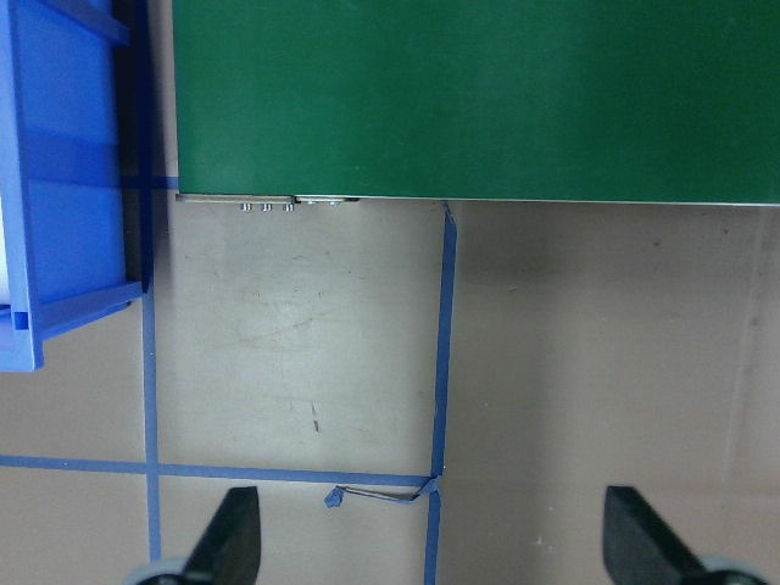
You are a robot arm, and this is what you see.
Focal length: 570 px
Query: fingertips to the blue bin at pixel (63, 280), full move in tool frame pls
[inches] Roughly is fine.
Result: Left: 9 inches / up: 2 inches / forward: 8 inches.
